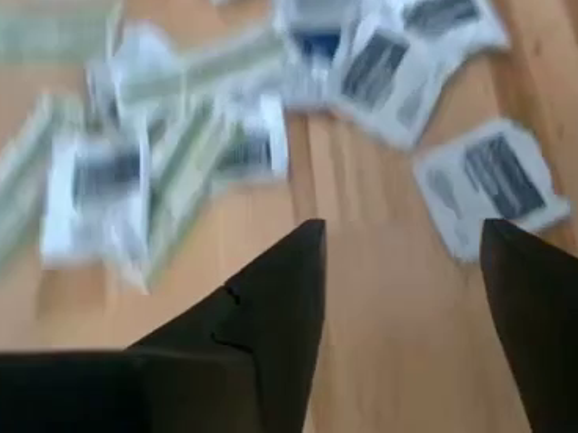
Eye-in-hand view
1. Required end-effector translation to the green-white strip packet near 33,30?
18.4 centimeters to the left, 2.2 centimeters up and 17.4 centimeters forward
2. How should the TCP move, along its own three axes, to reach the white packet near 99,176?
13.0 centimeters to the left, 3.6 centimeters down and 11.4 centimeters forward
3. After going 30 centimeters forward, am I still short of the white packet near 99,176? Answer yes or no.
no
